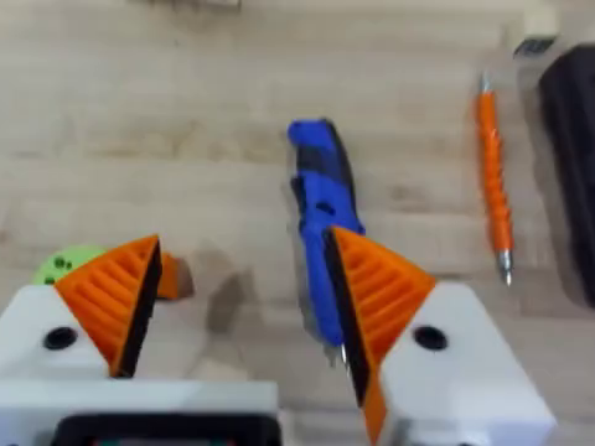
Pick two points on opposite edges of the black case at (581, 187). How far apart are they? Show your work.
Actual span ≈ 20.1 cm
Endpoints: (581, 46), (581, 276)
Span in the image = 276 − 46 = 230 px
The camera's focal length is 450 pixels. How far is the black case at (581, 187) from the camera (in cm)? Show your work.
Distance from the camera = focal length × actual span ÷ span in the image = 450 × 20.1 ÷ 230 = 39.3 cm
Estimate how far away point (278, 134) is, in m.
0.443
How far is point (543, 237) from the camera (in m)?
0.408
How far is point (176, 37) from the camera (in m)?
0.477
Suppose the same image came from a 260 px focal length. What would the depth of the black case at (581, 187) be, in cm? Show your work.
Distance from the camera = focal length × actual span ÷ span in the image = 260 × 20.1 ÷ 230 = 22.7 cm
